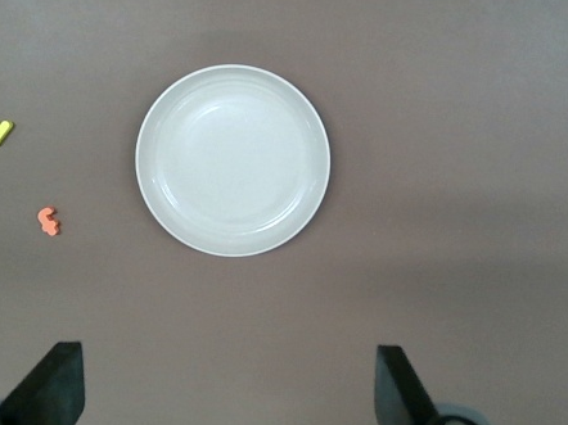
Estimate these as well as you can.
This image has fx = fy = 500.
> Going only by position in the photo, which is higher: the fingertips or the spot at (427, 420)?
the fingertips
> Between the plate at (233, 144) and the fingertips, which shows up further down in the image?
the fingertips
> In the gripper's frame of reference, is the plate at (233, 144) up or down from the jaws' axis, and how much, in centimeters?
5 cm up
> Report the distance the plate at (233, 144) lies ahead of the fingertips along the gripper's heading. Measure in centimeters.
about 37 cm
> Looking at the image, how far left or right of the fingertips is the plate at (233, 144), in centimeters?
2 cm to the left
